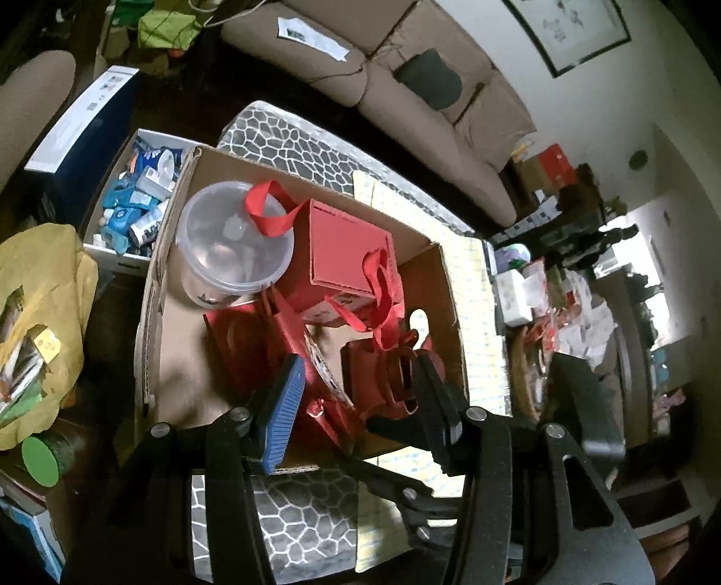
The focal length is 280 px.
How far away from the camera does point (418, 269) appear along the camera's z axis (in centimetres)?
41.4

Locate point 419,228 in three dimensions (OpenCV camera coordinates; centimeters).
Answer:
(14.6, -14.7, 65.2)

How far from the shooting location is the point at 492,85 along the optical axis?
1198 millimetres

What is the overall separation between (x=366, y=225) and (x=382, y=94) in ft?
3.030

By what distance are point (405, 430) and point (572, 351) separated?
177.8 centimetres

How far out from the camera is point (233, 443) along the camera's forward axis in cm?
6.7

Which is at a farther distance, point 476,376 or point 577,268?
point 577,268

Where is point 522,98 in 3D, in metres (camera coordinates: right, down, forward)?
(1.224, -1.425, 1.434)

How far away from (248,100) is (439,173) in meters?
0.910

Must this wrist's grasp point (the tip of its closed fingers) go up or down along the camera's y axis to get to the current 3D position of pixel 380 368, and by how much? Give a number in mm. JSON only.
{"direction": "down", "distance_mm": 64}

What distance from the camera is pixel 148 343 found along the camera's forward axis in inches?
5.20

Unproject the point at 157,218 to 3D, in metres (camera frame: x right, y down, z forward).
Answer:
(-0.436, -0.155, 0.475)

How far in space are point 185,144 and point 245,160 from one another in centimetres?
62.8

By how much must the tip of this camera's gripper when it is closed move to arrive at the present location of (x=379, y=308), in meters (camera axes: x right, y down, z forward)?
(0.022, -0.015, 0.166)

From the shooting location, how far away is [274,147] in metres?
0.443

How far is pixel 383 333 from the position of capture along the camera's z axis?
0.303m

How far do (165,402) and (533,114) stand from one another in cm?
254.5

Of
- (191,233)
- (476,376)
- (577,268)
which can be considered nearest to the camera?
(191,233)

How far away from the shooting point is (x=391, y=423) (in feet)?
0.601

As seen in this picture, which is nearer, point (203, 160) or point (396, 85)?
point (203, 160)

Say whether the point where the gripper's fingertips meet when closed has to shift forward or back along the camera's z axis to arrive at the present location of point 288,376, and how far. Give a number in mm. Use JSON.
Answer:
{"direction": "back", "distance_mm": 27}

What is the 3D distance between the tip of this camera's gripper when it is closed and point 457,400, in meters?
0.054

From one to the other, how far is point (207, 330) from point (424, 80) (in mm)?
1445

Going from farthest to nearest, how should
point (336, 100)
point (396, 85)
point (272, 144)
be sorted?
point (396, 85), point (336, 100), point (272, 144)

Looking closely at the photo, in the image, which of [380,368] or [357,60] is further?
[357,60]

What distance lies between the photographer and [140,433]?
0.108 m

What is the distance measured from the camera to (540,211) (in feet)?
6.270
